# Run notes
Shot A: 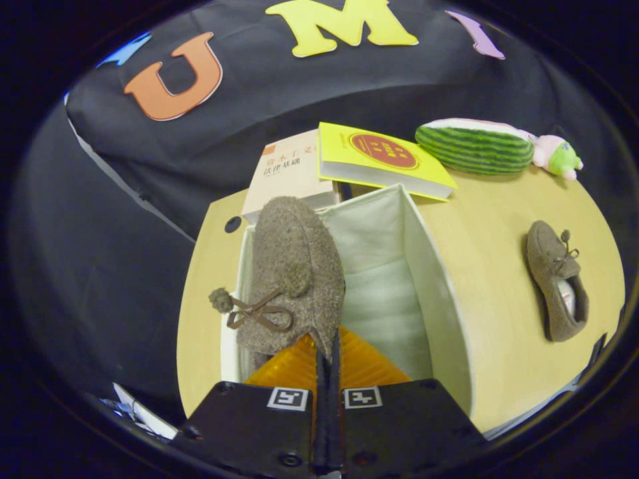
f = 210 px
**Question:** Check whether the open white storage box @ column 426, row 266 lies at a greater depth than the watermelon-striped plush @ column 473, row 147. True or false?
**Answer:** false

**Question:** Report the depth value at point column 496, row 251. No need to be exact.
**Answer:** approximately 267 mm

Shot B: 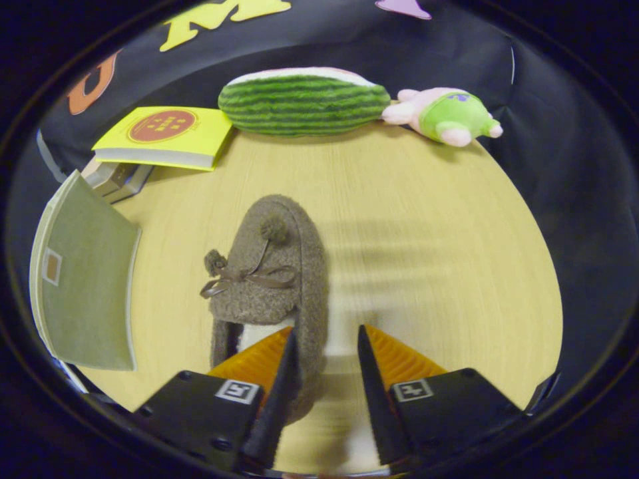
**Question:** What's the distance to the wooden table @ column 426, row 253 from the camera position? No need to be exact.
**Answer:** approximately 211 mm

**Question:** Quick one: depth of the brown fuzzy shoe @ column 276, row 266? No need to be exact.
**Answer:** approximately 157 mm

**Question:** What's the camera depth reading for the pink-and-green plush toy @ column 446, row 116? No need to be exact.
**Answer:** approximately 212 mm

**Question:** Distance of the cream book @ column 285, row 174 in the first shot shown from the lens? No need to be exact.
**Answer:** approximately 378 mm

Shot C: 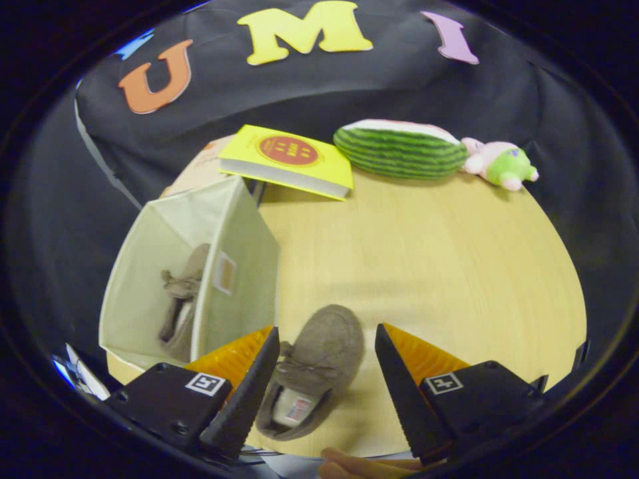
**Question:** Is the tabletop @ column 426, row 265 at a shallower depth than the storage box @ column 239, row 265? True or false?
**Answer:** false

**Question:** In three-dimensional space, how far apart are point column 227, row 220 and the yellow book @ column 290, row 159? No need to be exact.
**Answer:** approximately 238 mm

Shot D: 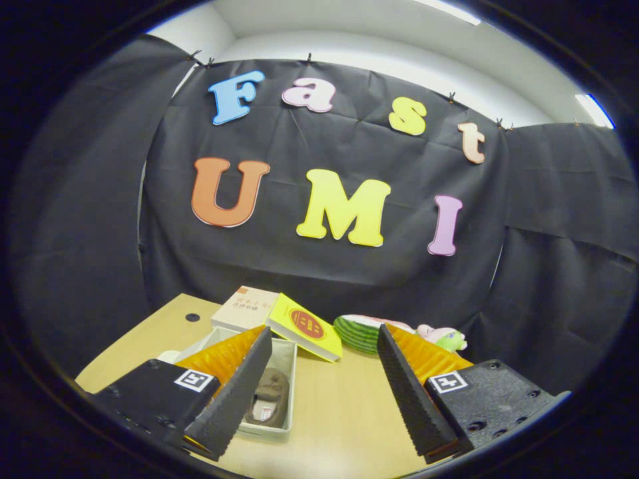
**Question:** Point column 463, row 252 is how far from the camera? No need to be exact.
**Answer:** approximately 842 mm

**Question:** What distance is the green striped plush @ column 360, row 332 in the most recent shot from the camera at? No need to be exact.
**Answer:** approximately 588 mm

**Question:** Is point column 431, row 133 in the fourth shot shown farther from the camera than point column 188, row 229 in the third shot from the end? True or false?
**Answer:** true

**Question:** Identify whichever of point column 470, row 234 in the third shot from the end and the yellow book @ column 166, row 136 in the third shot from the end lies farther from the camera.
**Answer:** the yellow book @ column 166, row 136 in the third shot from the end

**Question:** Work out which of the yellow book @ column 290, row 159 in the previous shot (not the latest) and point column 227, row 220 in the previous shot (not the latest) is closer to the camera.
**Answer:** point column 227, row 220 in the previous shot (not the latest)

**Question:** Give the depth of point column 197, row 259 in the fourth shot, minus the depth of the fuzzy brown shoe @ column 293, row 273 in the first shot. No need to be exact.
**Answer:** 666 mm

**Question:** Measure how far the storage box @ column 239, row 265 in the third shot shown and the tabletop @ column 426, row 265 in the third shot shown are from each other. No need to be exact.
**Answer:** approximately 266 mm

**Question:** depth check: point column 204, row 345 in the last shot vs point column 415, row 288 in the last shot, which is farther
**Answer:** point column 415, row 288 in the last shot

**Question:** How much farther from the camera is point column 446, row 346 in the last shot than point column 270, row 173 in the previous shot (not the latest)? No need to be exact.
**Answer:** 158 mm

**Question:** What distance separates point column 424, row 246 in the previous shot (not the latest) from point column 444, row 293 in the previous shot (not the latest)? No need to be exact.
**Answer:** approximately 97 mm

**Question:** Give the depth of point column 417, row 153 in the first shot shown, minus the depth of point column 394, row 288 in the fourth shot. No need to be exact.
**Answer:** -470 mm

